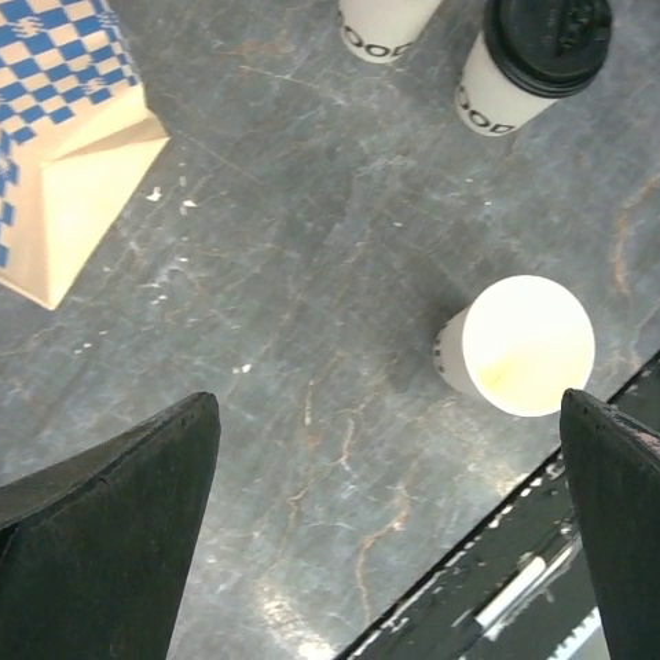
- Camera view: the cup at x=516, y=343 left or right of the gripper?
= right
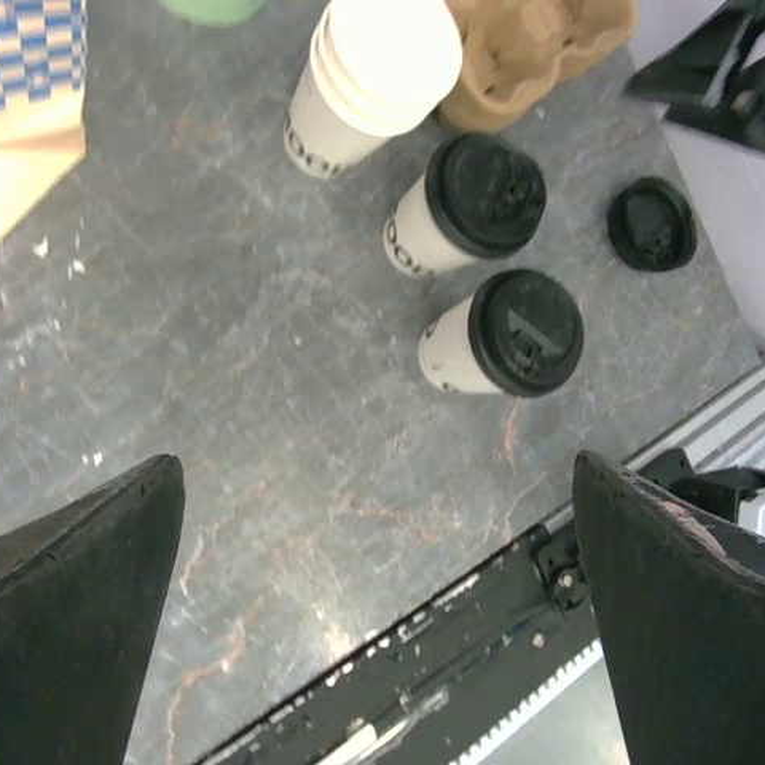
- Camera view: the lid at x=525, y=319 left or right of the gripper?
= right
